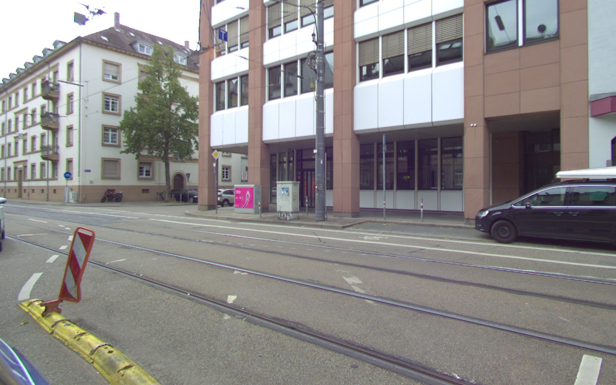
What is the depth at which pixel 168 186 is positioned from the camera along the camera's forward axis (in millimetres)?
37609

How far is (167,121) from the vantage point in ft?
111

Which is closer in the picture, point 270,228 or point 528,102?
point 528,102

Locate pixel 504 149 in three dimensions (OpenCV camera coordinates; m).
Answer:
(8.64, -1.82, 16.22)

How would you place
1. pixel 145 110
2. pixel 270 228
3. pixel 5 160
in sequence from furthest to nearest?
1. pixel 5 160
2. pixel 145 110
3. pixel 270 228

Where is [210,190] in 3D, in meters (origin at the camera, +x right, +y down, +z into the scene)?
(-6.09, -0.13, 23.91)

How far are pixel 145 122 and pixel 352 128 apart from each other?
23.8 metres

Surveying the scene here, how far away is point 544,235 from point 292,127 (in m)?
12.5

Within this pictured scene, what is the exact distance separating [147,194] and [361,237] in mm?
35173

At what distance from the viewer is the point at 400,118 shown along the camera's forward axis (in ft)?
50.0

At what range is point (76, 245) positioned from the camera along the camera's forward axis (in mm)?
9872

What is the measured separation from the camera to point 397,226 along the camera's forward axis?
1460cm

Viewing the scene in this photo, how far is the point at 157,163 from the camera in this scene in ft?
138

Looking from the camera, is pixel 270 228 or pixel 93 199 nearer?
pixel 270 228

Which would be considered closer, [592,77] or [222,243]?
[222,243]

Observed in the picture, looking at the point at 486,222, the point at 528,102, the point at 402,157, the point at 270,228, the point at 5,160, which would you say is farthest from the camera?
the point at 5,160

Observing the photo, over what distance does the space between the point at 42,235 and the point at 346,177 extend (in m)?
11.2

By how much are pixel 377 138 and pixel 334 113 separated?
8.46 ft

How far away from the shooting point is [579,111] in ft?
36.7

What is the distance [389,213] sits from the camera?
763 inches

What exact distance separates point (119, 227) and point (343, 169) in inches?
369

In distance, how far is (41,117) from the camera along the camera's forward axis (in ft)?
134

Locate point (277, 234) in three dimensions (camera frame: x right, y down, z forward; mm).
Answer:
(-1012, 1342, 12671)
